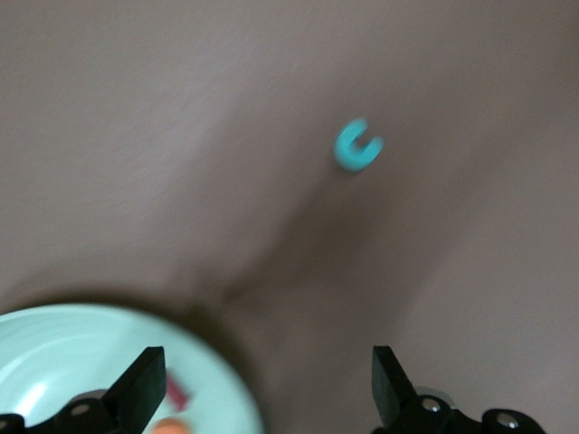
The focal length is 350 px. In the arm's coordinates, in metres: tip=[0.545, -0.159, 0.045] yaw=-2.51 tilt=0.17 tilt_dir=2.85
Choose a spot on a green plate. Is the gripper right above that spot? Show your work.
Green plate: pixel (54, 362)
Going straight down, the gripper lands at: (266, 304)
Offset right in the image ≈ -0.122 m
Offset up in the image ≈ -0.023 m
Image right, in the arm's axes = (cos(yaw), sin(yaw)) = (cos(-2.51), sin(-2.51)) = (-0.807, -0.590)
Image up, in the arm's axes = (-sin(yaw), cos(yaw)) = (0.590, -0.807)
Move = offset right × image right + offset up × image up = -0.122 × (-0.807, -0.590) + (-0.023) × (0.590, -0.807) = (0.085, 0.091) m
New position = tip + move = (0.545, -0.159) + (0.085, 0.091) = (0.630, -0.068) m
Distance to move = √(0.085² + 0.091²) = 0.125 m
Lined up (within 0.02 m)? 0.125 ≥ 0.02, so no
